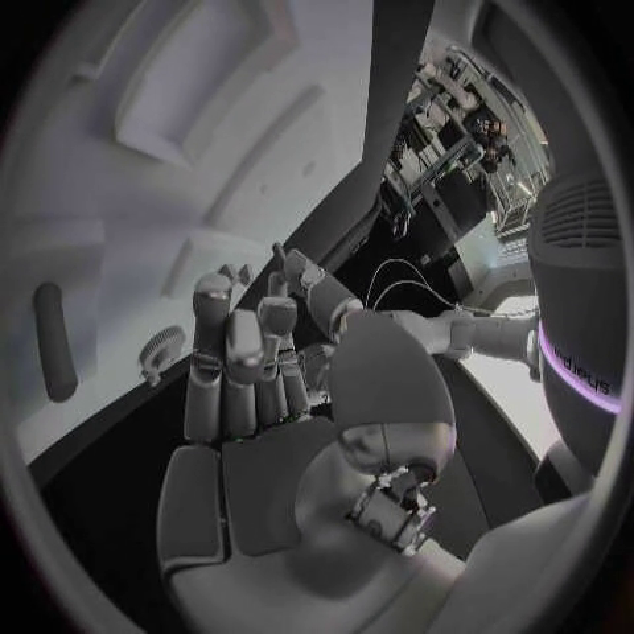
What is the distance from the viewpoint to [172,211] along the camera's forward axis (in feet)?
0.259

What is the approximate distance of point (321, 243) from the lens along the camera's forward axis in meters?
0.467

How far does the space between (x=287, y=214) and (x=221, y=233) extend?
0.295 ft

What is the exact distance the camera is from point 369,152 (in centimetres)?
21.7

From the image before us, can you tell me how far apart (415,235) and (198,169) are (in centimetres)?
132.6

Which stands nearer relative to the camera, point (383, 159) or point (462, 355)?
point (383, 159)

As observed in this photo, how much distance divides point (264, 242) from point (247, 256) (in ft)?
0.086

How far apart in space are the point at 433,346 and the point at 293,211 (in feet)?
1.384

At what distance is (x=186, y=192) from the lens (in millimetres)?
78

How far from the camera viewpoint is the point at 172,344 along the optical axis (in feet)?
0.551

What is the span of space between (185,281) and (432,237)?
1.320 m

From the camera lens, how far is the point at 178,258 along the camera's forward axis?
11.1 centimetres

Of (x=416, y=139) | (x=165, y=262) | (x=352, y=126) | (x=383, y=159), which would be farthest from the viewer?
(x=416, y=139)

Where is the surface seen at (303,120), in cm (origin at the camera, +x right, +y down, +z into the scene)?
(-0.6, -11.0, 9.5)

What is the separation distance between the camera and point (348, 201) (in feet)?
1.125

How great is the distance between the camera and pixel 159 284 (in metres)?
0.109

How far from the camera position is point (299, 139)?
4.27 inches

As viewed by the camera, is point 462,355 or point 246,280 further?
point 462,355

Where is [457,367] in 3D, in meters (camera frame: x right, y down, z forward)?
(2.153, 0.601, 2.085)

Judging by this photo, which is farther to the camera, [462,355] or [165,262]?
[462,355]

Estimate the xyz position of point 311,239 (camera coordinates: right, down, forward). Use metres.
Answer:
(-0.003, -0.135, 0.373)

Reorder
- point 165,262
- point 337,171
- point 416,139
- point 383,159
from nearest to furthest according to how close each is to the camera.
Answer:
point 165,262 → point 337,171 → point 383,159 → point 416,139

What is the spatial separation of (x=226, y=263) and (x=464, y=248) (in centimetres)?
375.2
